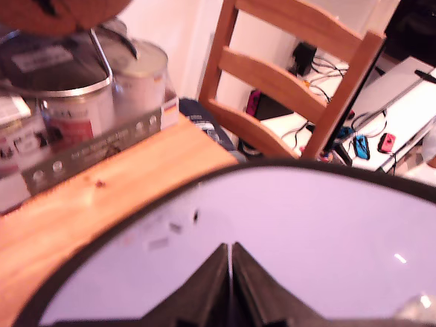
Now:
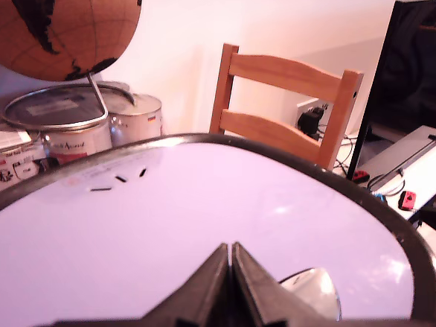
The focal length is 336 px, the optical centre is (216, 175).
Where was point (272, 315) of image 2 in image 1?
on the gripper
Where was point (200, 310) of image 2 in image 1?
on the gripper
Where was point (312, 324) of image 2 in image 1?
on the gripper
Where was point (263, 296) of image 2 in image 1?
on the gripper
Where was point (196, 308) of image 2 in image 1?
on the gripper
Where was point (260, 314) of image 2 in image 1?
on the gripper
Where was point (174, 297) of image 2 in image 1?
on the gripper
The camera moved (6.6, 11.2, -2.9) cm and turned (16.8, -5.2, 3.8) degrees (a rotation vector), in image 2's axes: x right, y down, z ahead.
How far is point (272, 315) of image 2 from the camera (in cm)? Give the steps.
In image 1: it moves with the camera, so can't triangulate
Depth by eye: about 8.0 cm
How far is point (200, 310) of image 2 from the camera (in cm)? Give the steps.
In image 1: it moves with the camera, so can't triangulate
Depth by eye: about 8.3 cm
